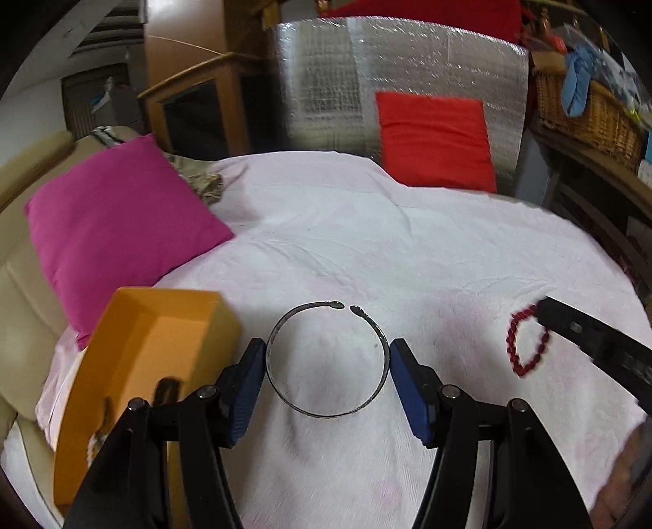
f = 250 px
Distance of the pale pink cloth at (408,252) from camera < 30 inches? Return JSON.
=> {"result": true}
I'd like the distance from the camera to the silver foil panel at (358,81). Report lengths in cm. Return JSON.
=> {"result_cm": 71.7}
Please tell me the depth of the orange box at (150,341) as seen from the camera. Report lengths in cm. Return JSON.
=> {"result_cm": 27.9}
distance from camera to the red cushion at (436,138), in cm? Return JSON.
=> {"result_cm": 66.9}
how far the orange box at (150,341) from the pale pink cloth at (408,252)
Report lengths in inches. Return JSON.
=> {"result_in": 16.2}
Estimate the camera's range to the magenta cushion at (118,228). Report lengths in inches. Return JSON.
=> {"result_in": 12.5}
